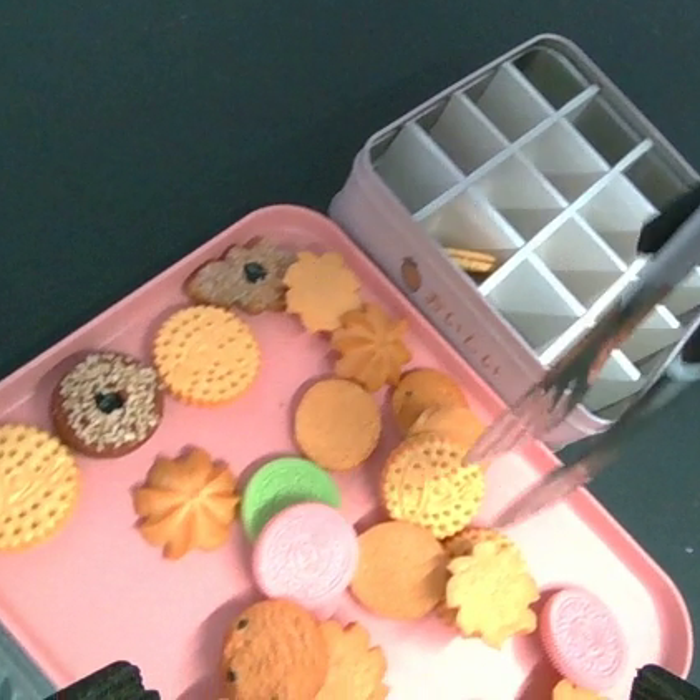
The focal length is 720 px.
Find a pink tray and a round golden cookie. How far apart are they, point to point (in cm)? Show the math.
Pink tray: pixel (100, 604), depth ≈ 27.5 cm
Round golden cookie: pixel (7, 485), depth ≈ 27.1 cm
Gap across the image ≈ 5.8 cm
Depth gap = 27.5 - 27.1 = 0.4 cm
Straight-line distance = √(gap across the image² + depth gap²) = √(5.8² + 0.4²) = 5.8 cm
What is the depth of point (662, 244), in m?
0.198
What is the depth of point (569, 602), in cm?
33.6
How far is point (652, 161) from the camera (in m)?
0.432
